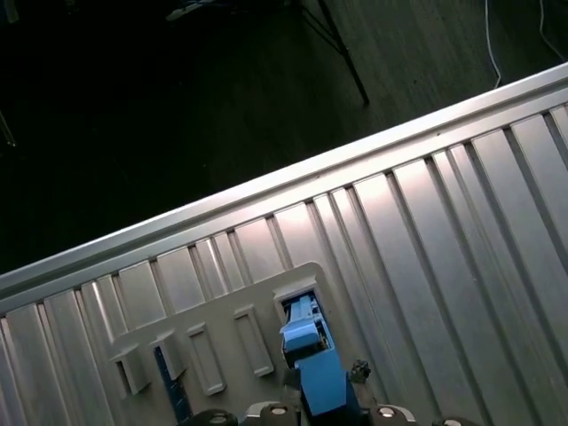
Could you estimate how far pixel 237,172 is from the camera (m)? ~1.091 m
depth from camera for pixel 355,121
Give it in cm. ~108.7 cm
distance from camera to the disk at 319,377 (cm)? ~14.2 cm
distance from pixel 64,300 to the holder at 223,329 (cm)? ~15.4 cm
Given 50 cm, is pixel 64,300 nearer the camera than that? yes
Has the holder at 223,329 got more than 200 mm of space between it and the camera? yes
